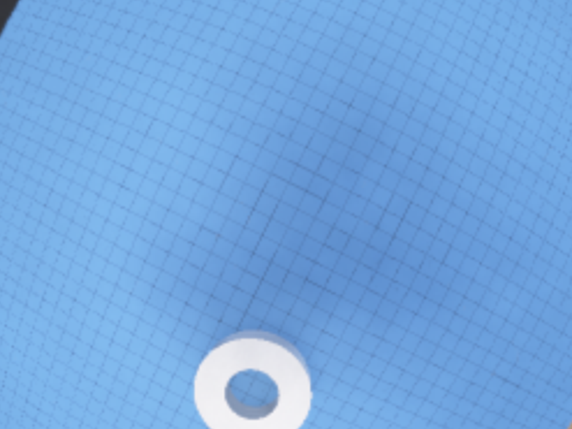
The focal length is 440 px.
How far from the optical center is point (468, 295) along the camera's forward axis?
0.825ft

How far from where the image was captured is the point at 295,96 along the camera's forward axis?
0.256 metres

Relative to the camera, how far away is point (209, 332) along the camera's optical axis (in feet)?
0.841

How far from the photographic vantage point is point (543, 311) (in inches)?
9.83

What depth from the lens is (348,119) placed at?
0.837 ft

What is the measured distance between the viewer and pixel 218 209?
0.257m

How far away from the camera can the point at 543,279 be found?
0.250 metres

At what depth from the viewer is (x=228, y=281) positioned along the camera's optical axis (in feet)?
0.841

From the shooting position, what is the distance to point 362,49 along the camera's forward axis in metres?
0.255

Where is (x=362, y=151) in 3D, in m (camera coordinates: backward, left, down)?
(-0.255, -0.044, -0.037)

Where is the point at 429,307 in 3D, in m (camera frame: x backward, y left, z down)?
(-0.252, -0.087, 0.054)
